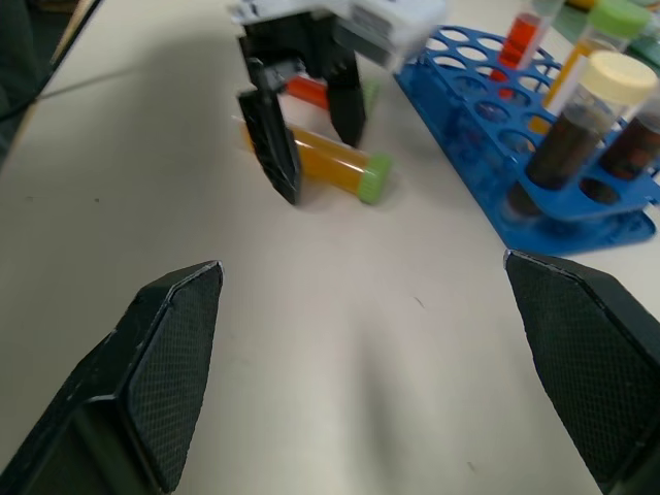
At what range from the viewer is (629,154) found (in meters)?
0.265

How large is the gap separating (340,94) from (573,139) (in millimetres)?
150

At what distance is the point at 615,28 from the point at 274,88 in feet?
0.747

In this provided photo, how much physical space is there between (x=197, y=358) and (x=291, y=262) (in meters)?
0.153

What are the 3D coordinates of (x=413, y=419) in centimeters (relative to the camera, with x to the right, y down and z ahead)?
(4.0, 7.9, 18.6)

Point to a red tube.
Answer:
(309, 91)

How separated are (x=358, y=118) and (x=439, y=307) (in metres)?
0.150

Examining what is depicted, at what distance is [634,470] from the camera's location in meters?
0.061

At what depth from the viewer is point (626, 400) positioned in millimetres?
62

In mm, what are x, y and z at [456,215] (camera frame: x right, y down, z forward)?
(92, -22, 285)

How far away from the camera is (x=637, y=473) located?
0.061 m

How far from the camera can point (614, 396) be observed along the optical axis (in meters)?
0.064

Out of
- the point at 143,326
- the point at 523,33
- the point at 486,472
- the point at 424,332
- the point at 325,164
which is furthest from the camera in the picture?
the point at 523,33

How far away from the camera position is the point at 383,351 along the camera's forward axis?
0.206 m

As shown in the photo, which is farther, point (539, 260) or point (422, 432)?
point (422, 432)

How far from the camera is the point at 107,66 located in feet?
1.089

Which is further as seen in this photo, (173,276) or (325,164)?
(325,164)

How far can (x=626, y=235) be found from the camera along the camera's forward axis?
293mm
